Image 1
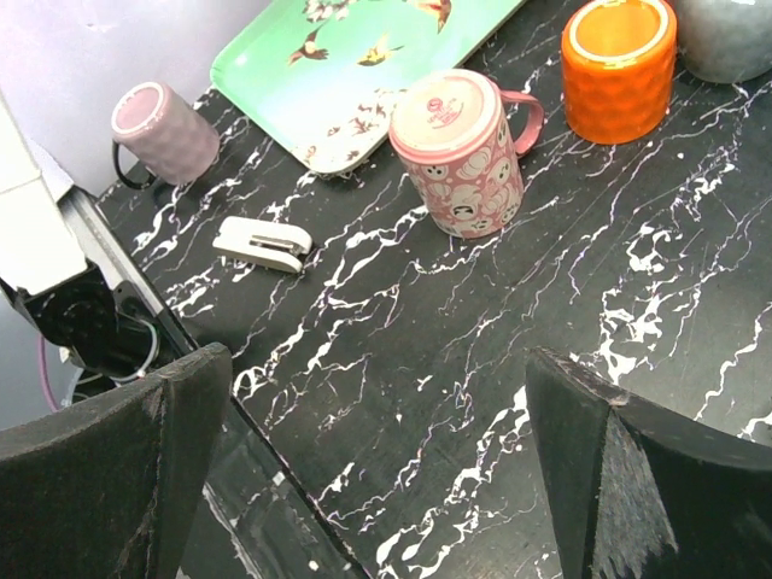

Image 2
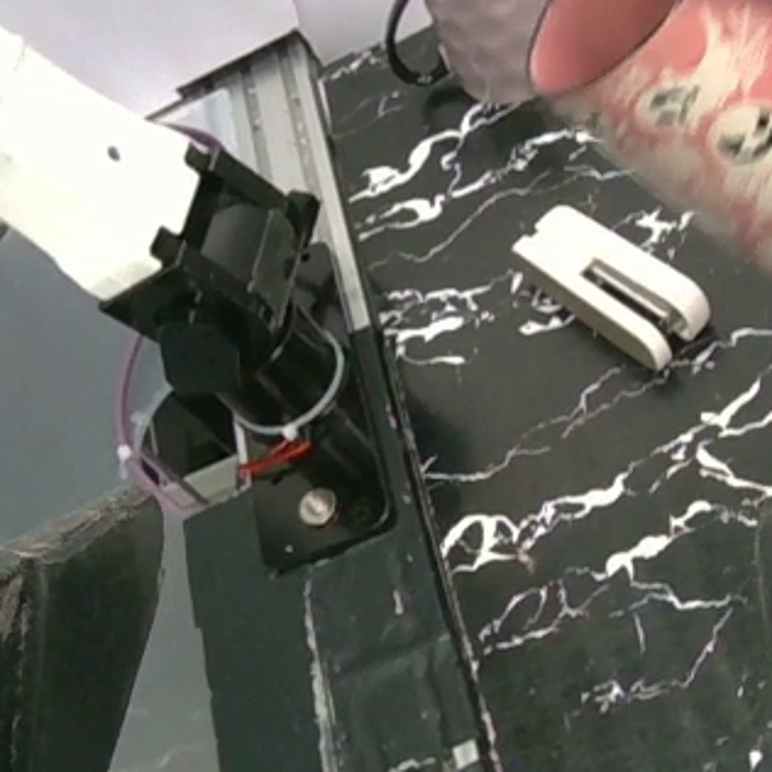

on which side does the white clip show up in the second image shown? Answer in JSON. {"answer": "right"}
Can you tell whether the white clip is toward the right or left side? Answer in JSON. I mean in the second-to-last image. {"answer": "left"}
